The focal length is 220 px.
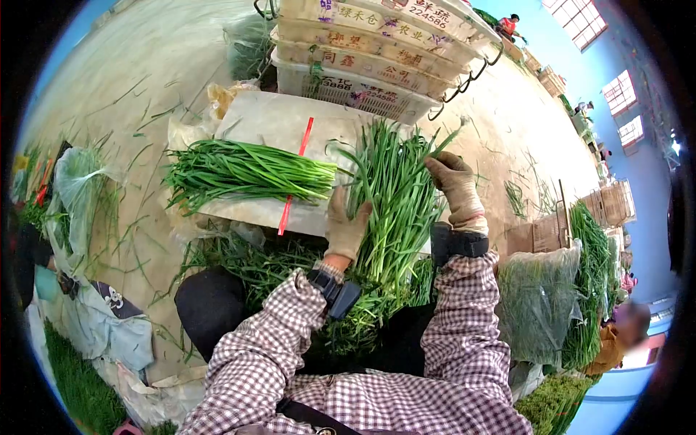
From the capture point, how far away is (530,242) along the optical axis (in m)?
1.212

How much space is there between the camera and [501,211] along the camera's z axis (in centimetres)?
117.0

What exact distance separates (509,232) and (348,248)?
4.224ft

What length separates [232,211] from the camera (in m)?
0.476

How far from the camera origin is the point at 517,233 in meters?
1.172

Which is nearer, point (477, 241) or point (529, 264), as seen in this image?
point (477, 241)

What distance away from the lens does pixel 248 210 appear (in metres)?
0.483

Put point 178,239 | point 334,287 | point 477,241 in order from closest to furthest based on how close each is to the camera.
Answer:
point 477,241
point 334,287
point 178,239

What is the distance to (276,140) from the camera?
0.556 metres

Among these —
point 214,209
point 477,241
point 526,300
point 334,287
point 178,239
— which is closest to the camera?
point 477,241

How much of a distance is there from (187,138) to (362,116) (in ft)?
1.963

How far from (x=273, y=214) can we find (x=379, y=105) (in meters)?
0.611

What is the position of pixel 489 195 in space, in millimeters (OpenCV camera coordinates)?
(889, -173, 1169)

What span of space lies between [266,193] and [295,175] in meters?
0.082

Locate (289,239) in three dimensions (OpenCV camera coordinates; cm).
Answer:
(-15.7, 4.7, 60.1)

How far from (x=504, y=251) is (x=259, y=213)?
4.325ft

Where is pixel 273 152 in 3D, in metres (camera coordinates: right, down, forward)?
(-0.170, -0.165, 0.484)

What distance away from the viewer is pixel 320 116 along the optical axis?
59.3cm

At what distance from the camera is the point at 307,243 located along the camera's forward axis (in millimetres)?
601

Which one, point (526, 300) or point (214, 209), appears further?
point (526, 300)

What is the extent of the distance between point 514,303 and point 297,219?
1.072m

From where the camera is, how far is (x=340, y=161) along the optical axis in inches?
22.80
